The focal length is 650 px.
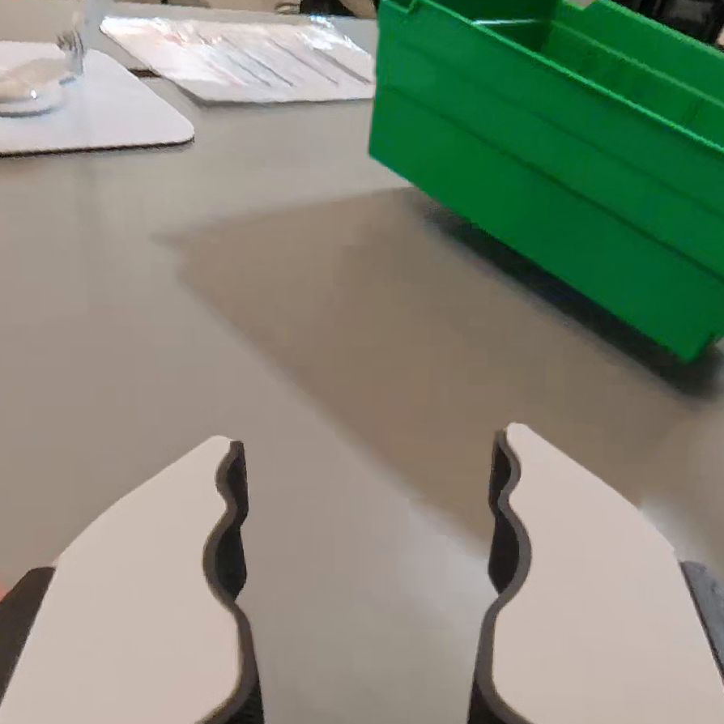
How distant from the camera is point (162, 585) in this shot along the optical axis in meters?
0.084

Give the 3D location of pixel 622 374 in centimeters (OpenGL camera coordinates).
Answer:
(16.2, -1.2, -40.6)

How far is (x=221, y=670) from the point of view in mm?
70

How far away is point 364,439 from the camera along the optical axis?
30.2 centimetres

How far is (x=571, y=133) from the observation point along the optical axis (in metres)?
0.378

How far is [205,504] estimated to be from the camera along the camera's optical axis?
101 mm

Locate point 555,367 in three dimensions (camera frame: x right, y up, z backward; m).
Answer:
(0.116, -0.007, -0.392)

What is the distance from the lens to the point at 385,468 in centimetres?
29.0

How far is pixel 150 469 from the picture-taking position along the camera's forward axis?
0.258 m

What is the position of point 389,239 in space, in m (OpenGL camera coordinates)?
(0.020, 0.077, -0.469)

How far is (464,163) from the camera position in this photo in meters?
0.435

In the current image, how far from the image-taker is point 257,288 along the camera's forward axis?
381 millimetres
